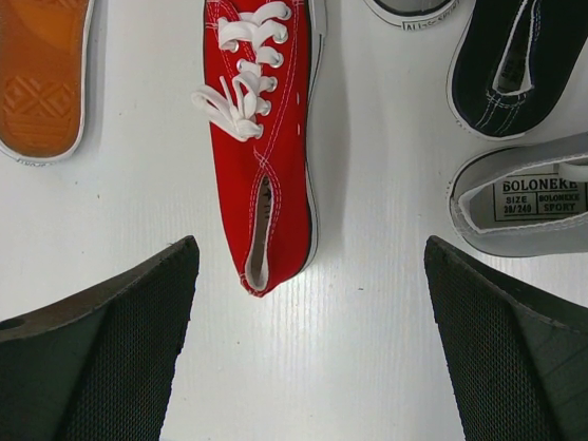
> If this photo were rotated 90 degrees counterclockwise, would the grey sneaker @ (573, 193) end up nearer the bottom or top?
Top
> Were the photo printed and hung upside down on a wall, which of the red shoe or the grey sneaker would be seen nearer the floor?
The red shoe
> Is the gripper's horizontal pixel coordinate smaller or larger than the grey sneaker's, when x is measured from the right edge of the camera image?
Larger
